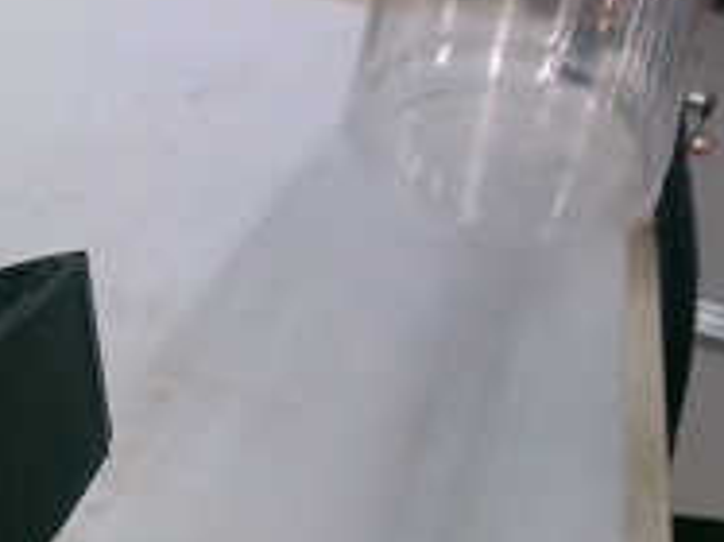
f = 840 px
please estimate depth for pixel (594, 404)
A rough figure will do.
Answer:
It's 276 millimeters away.
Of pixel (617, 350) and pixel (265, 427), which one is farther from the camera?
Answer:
I think pixel (617, 350).
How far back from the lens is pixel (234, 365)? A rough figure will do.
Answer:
Somewhere near 279 millimeters.
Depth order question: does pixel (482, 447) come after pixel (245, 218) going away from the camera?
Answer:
no
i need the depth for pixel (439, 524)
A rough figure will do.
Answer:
I'd say 234 millimeters.
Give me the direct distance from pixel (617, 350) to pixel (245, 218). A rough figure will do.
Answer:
Approximately 156 millimeters.
